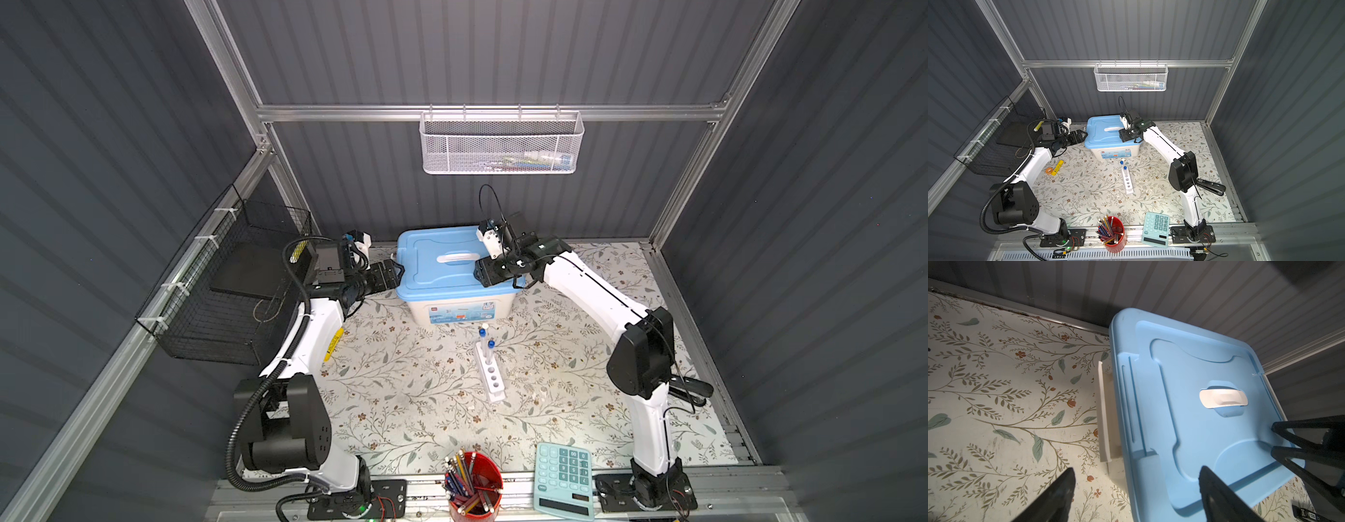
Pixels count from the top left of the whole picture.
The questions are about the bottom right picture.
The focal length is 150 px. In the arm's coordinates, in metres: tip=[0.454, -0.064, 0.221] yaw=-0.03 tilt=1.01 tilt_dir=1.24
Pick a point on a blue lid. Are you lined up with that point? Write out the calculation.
Blue lid: pixel (1187, 437)
Going straight down, the gripper lands at: (1086, 474)
Gap right in the image ≈ 0.074 m
Gap up in the image ≈ 0.033 m
Image right, in the arm's axes = (cos(yaw), sin(yaw)) = (cos(-0.03), sin(-0.03)) = (1.000, -0.030)
Image up, in the arm's axes = (-sin(yaw), cos(yaw)) = (0.030, 1.000)
Move = gap right × image right + gap up × image up = 0.074 × (1.000, -0.030) + 0.033 × (0.030, 1.000) = (0.075, 0.031) m
New position = tip + move = (0.454, -0.064) + (0.075, 0.031) = (0.529, -0.033) m
Distance to move = √(0.075² + 0.031²) = 0.081 m
Lined up (within 0.02 m)? 0.081 ≥ 0.02, so no
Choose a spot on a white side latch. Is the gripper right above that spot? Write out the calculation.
White side latch: pixel (1105, 412)
Going straight down, the gripper lands at: (1086, 474)
Gap right in the image ≈ -0.013 m (as if seen from straight overhead; perspective puts the point's pixel right of the landing spot)
Gap up in the image ≈ 0.054 m
Image right, in the arm's axes = (cos(yaw), sin(yaw)) = (cos(-0.03), sin(-0.03)) = (1.000, -0.030)
Image up, in the arm's axes = (-sin(yaw), cos(yaw)) = (0.030, 1.000)
Move = gap right × image right + gap up × image up = -0.013 × (1.000, -0.030) + 0.054 × (0.030, 1.000) = (-0.011, 0.054) m
New position = tip + move = (0.454, -0.064) + (-0.011, 0.054) = (0.443, -0.010) m
Distance to move = √((-0.011)² + 0.054²) = 0.055 m
Lined up (within 0.02 m)? 0.055 ≥ 0.02, so no
